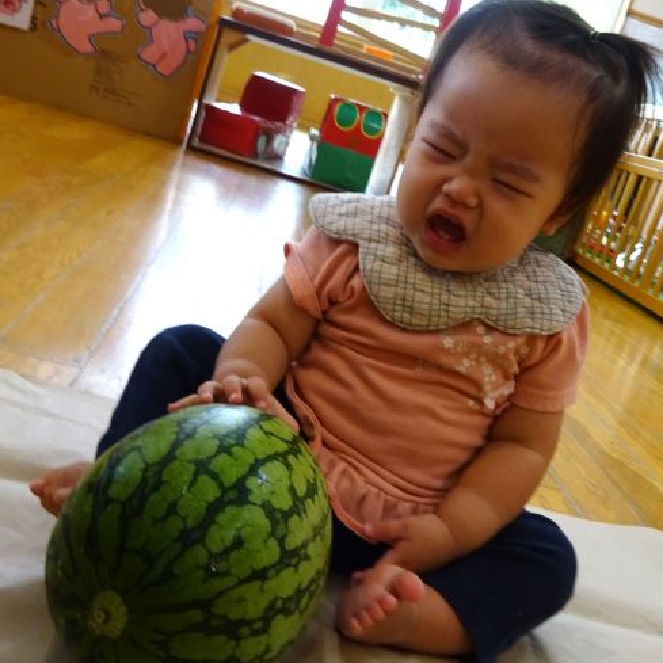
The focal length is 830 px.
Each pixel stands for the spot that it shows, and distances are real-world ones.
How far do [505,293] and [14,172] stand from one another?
59.3 inches

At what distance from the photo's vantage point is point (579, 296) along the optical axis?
0.87 m

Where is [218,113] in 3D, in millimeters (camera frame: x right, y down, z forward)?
(-462, -897, 3406)

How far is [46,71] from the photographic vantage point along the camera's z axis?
3011 millimetres

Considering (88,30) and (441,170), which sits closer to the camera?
(441,170)

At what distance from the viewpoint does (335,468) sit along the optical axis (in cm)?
79

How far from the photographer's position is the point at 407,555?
736mm

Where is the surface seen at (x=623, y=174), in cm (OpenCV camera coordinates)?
(137, -74, 384)

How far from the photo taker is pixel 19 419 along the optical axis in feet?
3.18

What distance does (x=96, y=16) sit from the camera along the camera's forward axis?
9.78 feet

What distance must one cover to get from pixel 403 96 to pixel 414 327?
8.35 feet

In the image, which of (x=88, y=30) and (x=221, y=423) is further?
(x=88, y=30)

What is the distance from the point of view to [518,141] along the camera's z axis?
74cm

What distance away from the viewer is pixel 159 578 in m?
0.52

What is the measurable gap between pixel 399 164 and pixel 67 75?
4.31 ft

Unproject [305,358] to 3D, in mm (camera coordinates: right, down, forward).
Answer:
(-26, 28, 864)

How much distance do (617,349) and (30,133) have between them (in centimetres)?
184

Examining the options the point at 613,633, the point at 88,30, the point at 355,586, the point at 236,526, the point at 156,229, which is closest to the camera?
the point at 236,526

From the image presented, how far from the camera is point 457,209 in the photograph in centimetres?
77

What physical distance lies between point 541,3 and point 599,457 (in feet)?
2.89

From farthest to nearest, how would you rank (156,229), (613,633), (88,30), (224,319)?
1. (88,30)
2. (156,229)
3. (224,319)
4. (613,633)

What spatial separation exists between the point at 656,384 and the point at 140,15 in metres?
2.19

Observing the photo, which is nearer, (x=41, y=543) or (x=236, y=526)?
(x=236, y=526)
